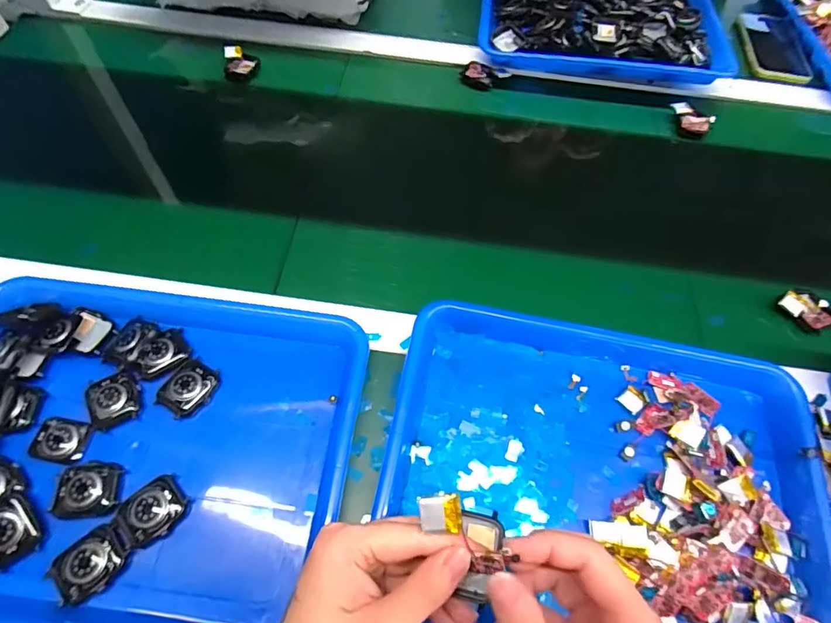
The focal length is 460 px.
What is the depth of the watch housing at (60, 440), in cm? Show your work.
Edge pixels: (35, 435), (86, 448)
Physical size ≈ 4.1 cm
Apparent size = sqrt((86 - 35)^2 + (448 - 435)^2) = 53 px
Depth = focal length * physical size / apparent size = 460 * 4.1 / 53 = 35.6 cm
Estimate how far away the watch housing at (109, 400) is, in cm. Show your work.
Edge pixels: (88, 412), (140, 389)
Physical size ≈ 4.7 cm
Apparent size = sqrt((140 - 88)^2 + (412 - 389)^2) = 57 px
Depth = focal length * physical size / apparent size = 460 * 4.7 / 57 = 37.9 cm
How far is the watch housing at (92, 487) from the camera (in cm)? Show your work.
Edge pixels: (56, 490), (120, 490)
Physical size ≈ 4.8 cm
Apparent size = 120 - 56 = 64 px
Depth = focal length * physical size / apparent size = 460 * 4.8 / 64 = 34.5 cm
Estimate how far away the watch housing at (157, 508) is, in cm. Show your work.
Edge pixels: (126, 537), (187, 497)
Physical size ≈ 5.4 cm
Apparent size = sqrt((187 - 126)^2 + (537 - 497)^2) = 73 px
Depth = focal length * physical size / apparent size = 460 * 5.4 / 73 = 34.0 cm
